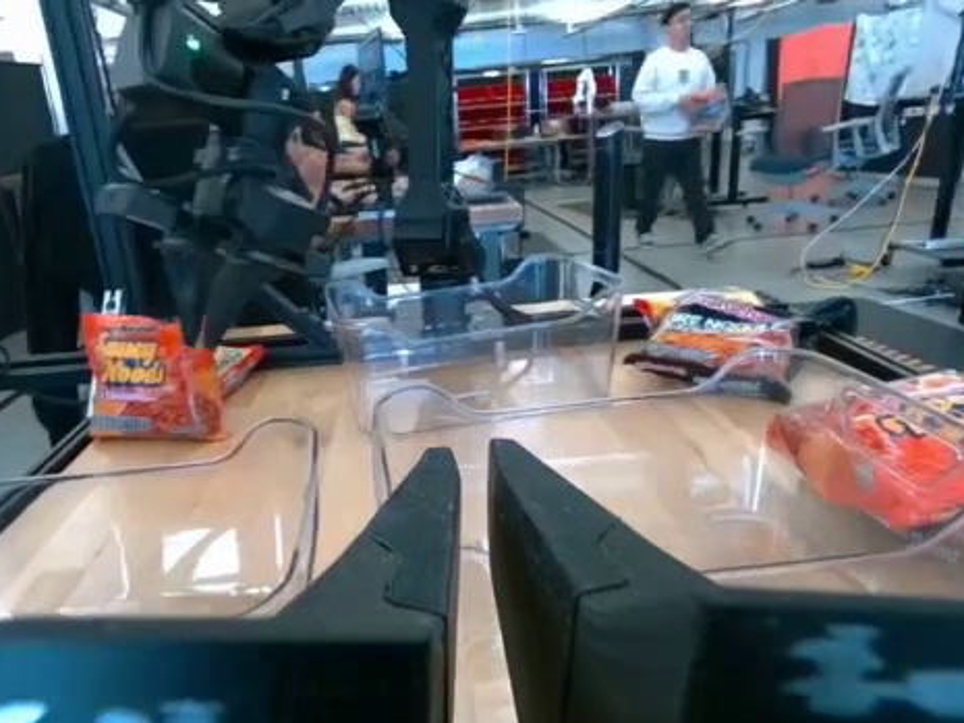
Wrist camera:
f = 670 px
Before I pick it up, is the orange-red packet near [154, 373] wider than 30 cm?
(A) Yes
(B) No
B
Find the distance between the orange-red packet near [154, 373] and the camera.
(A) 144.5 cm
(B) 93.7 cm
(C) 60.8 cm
C
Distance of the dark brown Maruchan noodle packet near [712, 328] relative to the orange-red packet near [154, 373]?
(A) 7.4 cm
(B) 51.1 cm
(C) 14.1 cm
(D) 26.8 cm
B
